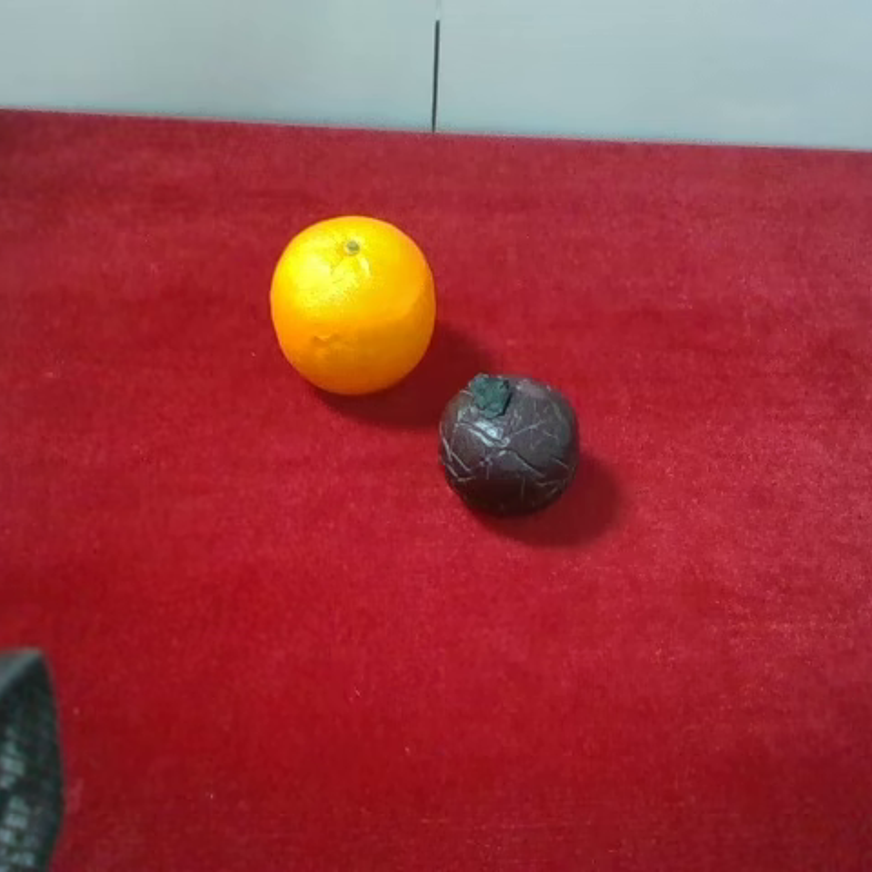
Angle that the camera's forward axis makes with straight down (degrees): 41 degrees
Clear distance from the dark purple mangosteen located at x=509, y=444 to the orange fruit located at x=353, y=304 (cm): 4 centimeters
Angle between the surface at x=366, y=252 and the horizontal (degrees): 8 degrees
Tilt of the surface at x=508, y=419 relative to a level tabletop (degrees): 14 degrees
